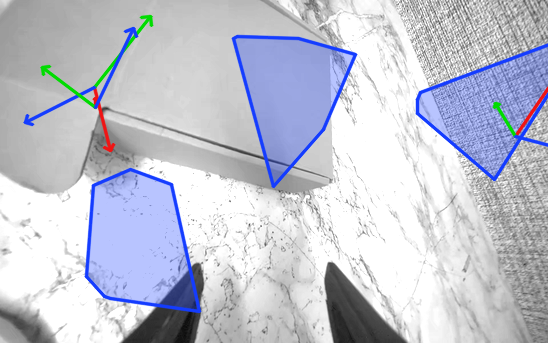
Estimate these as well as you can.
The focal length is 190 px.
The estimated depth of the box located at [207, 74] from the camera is 0.13 m.
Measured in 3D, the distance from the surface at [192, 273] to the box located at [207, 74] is 0.11 m.
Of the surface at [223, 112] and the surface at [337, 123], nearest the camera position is the surface at [223, 112].
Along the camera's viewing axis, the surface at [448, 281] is 0.30 m out.
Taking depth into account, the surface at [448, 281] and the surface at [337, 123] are 0.29 m apart.
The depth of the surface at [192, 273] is 0.08 m.
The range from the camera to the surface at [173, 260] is 0.14 m.
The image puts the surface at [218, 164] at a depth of 0.14 m.
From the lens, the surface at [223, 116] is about 0.12 m away.
